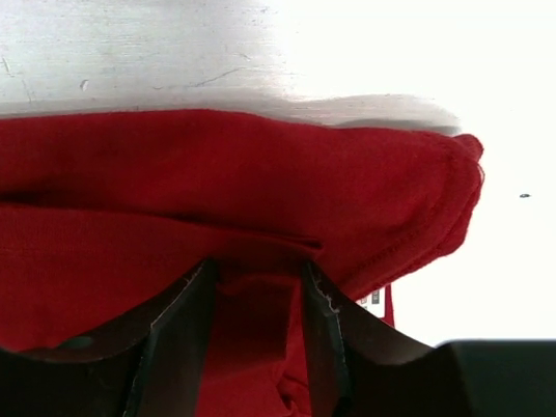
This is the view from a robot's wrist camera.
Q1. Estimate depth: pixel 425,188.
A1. 13.9cm

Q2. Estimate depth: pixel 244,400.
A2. 17.7cm

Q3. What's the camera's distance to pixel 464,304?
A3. 18.9cm

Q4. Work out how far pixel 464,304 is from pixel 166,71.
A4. 16.3cm

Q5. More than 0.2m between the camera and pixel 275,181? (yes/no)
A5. no

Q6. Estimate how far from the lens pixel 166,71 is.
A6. 11.7cm

